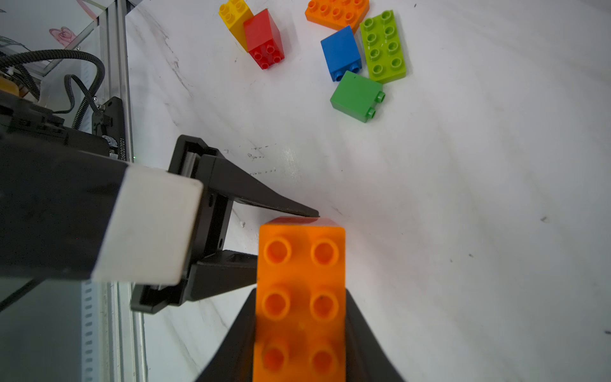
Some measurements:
Question: Which is closer: the blue brick at (342,56), the orange lego brick at (300,335)?
[A] the blue brick [B] the orange lego brick
Answer: [B] the orange lego brick

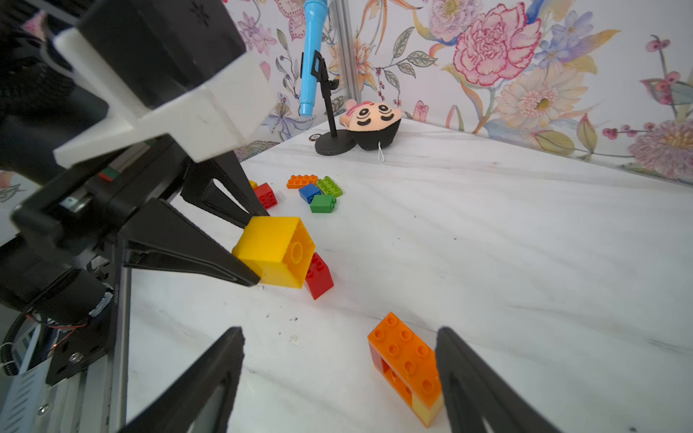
Question: Which is closer: the plush doll, the yellow lego brick at (275,247)?
[A] the yellow lego brick [B] the plush doll
Answer: [A] the yellow lego brick

